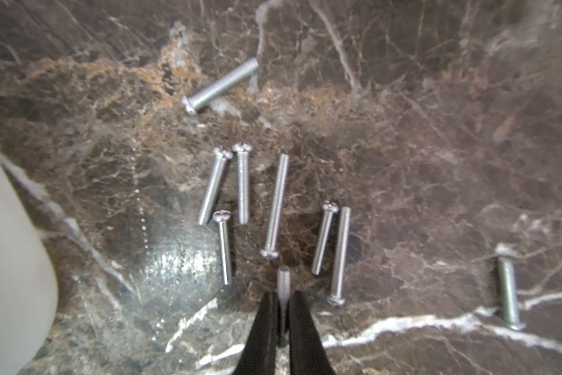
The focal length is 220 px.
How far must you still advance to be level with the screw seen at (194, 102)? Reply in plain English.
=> 1 in from the fingertips.
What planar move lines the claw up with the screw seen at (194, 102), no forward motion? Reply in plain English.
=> Adjust 1 in to the left and 3 in up.
